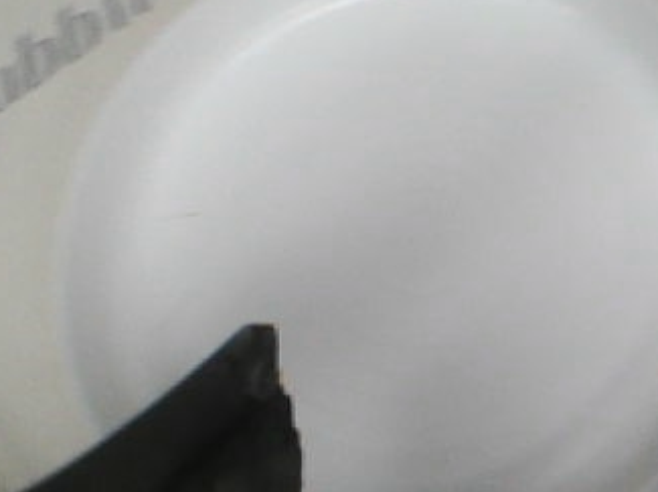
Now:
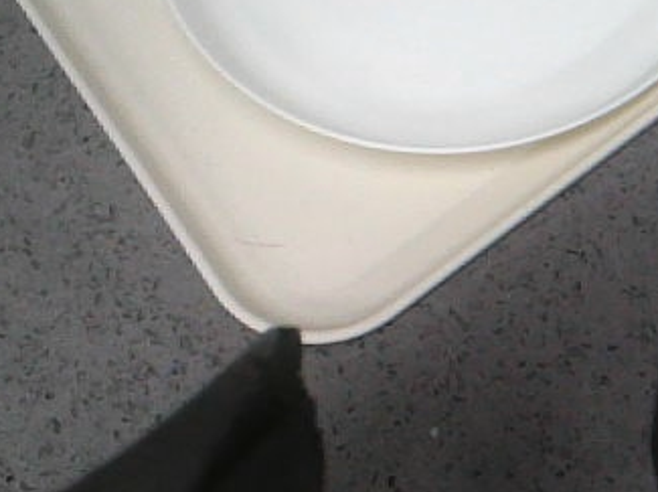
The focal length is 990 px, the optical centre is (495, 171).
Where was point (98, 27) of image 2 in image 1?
[8, 422]
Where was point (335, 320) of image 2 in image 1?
out of view
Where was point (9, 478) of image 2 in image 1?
out of view
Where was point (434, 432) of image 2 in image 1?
out of view
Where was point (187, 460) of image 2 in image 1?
on the gripper
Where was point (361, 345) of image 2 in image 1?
out of view
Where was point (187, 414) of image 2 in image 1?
on the gripper
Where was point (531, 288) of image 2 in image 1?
out of view
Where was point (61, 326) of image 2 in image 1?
out of view
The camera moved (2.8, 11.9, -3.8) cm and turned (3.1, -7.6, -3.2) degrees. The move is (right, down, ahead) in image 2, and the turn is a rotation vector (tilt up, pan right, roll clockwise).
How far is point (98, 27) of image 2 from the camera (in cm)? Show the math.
Match in image 1: (8, 422)
Lens distortion: small
Corrected for the turn = (8, 422) rotated by (-3.1, 7.6, 3.2) degrees = (143, 441)
Disparity in y = 441 - 27 = 414 px
Pixels from centre = 441 - 171 = 270 px
Depth = (focal length * move down - pixels from centre * move ahead) / disparity = (990 * 11.9 - 270 * (-3.8)) / 414 = (11781 - (-1026)) / 414 = 12807 / 414 = 30.9 cm
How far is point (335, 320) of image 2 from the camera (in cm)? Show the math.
Match in image 1: out of view, so can't triangulate
Depth: about 27.2 cm
